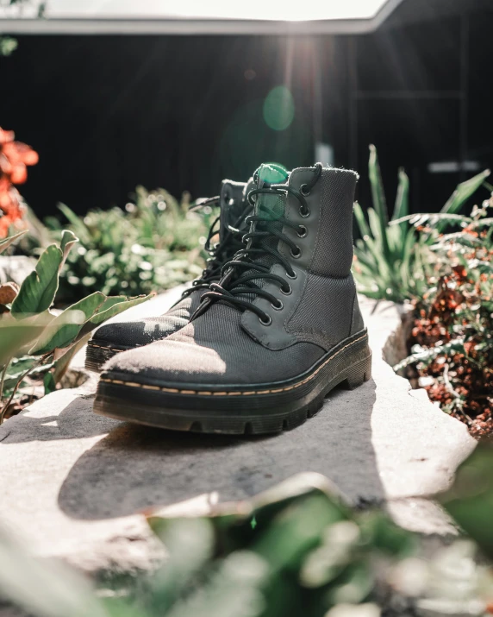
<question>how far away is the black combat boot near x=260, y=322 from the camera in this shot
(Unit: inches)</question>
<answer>Its depth is about 29.7in.</answer>
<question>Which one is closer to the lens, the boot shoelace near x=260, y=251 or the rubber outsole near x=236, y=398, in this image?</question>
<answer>It looks like the rubber outsole is nearer.</answer>
